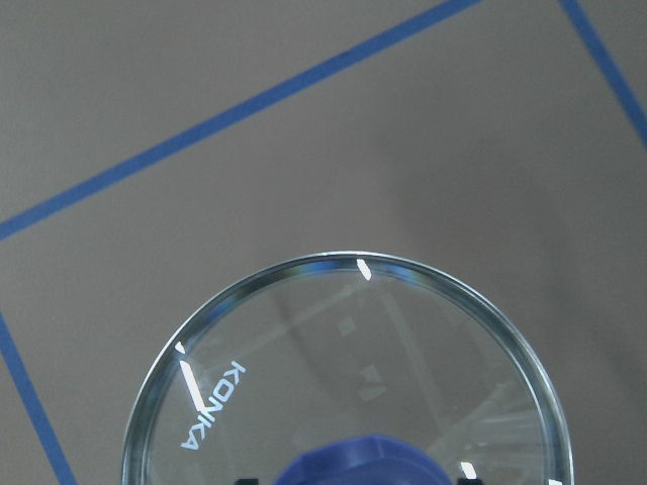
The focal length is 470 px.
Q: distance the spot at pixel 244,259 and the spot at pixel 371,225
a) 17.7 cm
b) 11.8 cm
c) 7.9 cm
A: c) 7.9 cm
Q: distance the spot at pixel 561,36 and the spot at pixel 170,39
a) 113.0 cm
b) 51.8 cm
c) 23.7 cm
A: c) 23.7 cm
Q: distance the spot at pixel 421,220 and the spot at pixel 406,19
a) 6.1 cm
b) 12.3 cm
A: b) 12.3 cm
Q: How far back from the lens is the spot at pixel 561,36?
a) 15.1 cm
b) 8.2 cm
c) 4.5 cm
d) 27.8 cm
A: d) 27.8 cm
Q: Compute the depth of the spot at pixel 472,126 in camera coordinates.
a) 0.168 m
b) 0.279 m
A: b) 0.279 m
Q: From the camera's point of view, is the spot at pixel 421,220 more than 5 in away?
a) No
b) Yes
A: b) Yes
